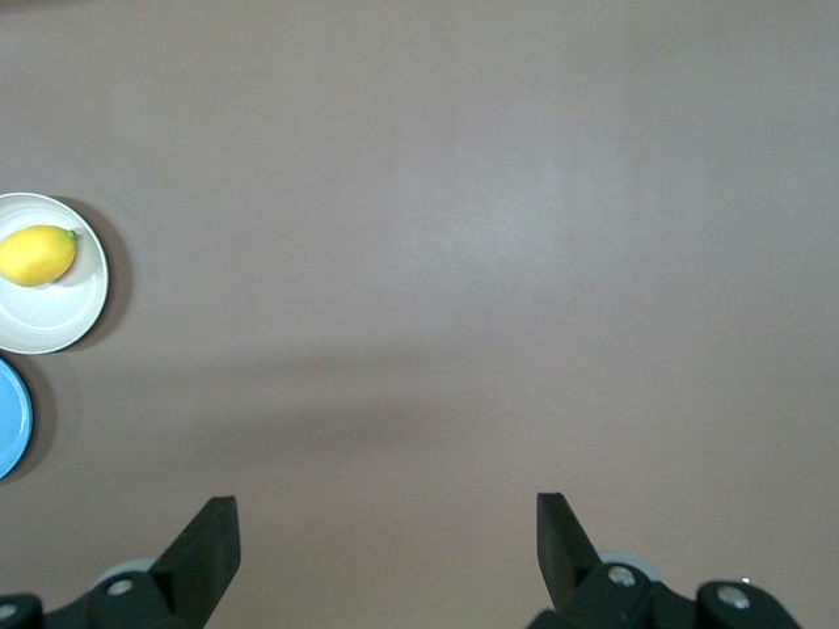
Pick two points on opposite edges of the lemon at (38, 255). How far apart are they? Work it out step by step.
True size ≈ 7.0 cm
Endpoints: (38, 226), (38, 285)
Size in the image = 285 - 226 = 59 px
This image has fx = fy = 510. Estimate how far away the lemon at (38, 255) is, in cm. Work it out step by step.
Depth = focal length · true size / size in the image = 510 · 7.0 / 59 = 60.5 cm
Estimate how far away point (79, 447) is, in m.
0.66
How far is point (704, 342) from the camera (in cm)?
63.0
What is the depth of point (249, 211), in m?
0.63
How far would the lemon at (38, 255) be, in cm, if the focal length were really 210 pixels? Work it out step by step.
Depth = focal length · true size / size in the image = 210 · 7.0 / 59 = 24.9 cm
